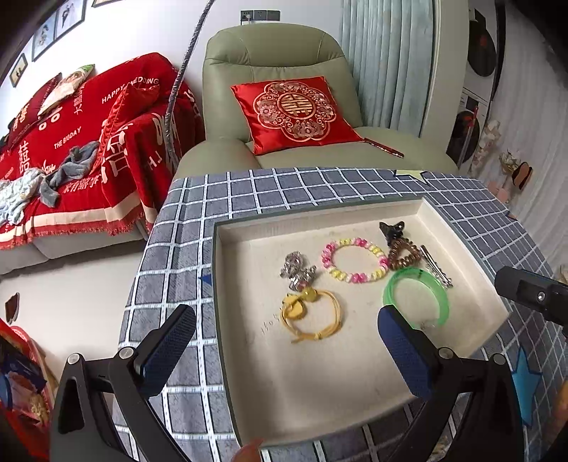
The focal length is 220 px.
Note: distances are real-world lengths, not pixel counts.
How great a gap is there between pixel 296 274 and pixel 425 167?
26.19 inches

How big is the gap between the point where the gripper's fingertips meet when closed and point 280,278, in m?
0.083

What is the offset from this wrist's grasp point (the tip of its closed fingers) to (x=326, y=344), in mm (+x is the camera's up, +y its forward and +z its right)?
(-50, 36, 34)

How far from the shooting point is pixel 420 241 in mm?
253

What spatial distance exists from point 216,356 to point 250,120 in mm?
776

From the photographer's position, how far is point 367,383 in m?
0.142

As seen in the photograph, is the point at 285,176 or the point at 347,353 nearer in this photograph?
the point at 347,353

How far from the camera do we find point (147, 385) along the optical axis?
0.054 m

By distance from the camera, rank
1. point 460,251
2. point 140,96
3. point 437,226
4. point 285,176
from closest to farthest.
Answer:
point 460,251
point 437,226
point 285,176
point 140,96

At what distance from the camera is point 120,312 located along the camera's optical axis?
715 mm

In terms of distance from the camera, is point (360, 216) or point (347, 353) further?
point (360, 216)

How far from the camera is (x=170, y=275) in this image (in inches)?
8.50

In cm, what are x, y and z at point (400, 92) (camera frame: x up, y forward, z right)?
(71.0, 74.7, 53.9)

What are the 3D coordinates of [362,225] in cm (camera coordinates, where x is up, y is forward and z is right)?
(2.3, 27.1, 9.8)

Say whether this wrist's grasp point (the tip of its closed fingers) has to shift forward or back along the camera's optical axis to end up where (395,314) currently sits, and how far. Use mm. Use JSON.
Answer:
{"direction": "back", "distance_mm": 37}

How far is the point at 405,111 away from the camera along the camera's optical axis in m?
0.784

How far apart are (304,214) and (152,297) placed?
190 mm

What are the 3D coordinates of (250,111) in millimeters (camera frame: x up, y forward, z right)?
(491, 703, -135)

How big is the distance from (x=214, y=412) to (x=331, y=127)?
842 millimetres

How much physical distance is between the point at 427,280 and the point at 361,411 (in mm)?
151

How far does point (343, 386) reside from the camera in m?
0.142

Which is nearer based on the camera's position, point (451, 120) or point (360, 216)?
point (360, 216)

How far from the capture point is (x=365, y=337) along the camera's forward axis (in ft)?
0.556

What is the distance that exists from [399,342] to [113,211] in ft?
2.768

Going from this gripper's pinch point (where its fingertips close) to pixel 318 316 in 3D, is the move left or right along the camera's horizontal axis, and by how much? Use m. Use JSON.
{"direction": "right", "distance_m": 0.028}

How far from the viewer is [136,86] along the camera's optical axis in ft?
2.504

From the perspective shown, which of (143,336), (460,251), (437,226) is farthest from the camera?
(437,226)
